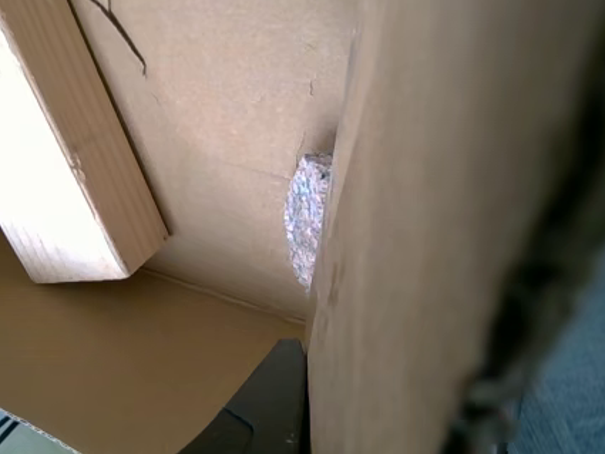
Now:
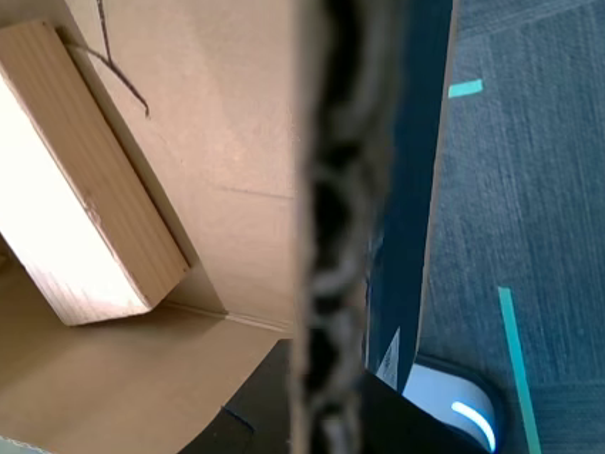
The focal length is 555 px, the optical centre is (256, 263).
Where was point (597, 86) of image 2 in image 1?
out of view
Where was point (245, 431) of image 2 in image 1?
on the gripper
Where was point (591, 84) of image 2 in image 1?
out of view
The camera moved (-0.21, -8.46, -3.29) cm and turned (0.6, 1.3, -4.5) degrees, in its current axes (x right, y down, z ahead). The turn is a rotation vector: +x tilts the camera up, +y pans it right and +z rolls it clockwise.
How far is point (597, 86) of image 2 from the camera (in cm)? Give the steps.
In image 1: out of view, so can't triangulate
Estimated depth ≈ 29.5 cm
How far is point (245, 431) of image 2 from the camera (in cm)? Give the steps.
In image 1: it moves with the camera, so can't triangulate
Estimated depth ≈ 6.7 cm
